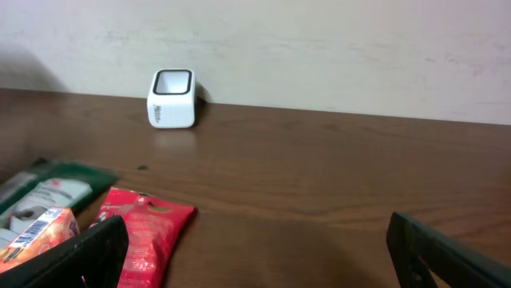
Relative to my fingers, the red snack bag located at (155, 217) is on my left.
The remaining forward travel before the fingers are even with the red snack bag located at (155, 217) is 14.4 centimetres.
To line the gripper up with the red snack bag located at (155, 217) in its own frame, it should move 10.4 centimetres to the left and 11.4 centimetres down.
